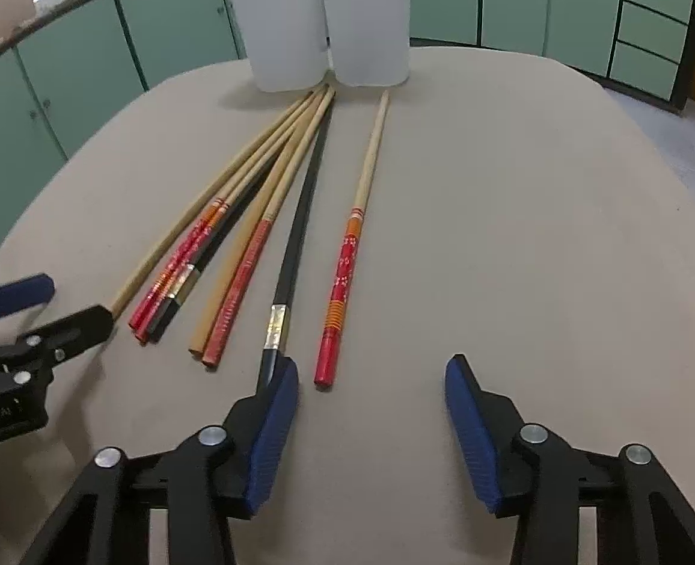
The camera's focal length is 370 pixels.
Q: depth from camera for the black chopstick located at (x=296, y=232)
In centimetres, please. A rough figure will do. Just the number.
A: 17
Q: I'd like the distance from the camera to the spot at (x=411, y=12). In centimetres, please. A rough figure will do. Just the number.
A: 168
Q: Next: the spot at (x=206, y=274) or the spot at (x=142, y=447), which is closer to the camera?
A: spot at (x=142, y=447)
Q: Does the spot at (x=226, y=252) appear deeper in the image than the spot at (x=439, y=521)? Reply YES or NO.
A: YES
